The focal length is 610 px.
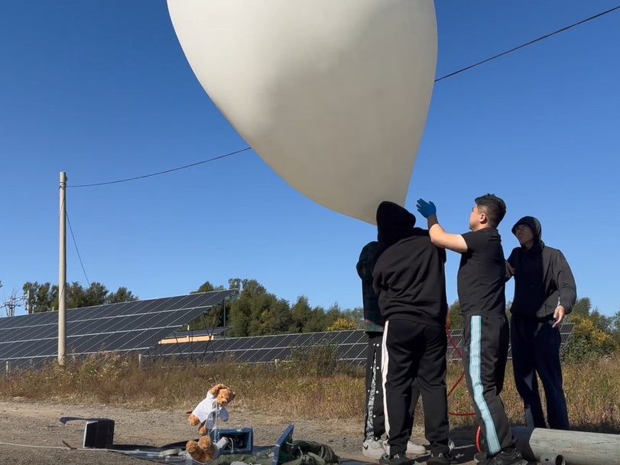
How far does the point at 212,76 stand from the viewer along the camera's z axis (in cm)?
360

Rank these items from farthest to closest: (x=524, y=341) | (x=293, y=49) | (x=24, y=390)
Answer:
1. (x=24, y=390)
2. (x=524, y=341)
3. (x=293, y=49)

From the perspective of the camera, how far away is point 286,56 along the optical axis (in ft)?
10.8

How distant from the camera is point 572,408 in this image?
5.37m

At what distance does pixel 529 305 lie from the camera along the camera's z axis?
4027 mm

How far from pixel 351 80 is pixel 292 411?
4.37m

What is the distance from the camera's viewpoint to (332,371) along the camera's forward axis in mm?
11994

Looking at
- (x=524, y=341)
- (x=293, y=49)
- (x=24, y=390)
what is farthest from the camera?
(x=24, y=390)

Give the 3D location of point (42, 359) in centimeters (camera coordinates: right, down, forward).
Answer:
(-635, 300, 1443)

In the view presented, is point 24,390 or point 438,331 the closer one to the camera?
point 438,331

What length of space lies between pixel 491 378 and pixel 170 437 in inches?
120

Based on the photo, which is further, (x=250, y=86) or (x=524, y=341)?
(x=524, y=341)

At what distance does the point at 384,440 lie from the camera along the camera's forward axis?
406 centimetres

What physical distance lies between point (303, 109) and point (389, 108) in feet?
1.65

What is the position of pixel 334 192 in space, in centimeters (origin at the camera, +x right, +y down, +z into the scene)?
(15, -24, 371)

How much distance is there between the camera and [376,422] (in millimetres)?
4083

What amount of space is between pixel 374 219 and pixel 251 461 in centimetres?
160

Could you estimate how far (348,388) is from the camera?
7439 mm

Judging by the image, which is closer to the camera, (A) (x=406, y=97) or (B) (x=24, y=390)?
(A) (x=406, y=97)

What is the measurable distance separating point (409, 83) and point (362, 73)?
0.34 m

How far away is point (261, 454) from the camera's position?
347cm

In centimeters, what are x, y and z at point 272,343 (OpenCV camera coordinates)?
(-119, 352, 1950)

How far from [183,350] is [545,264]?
17.6 metres
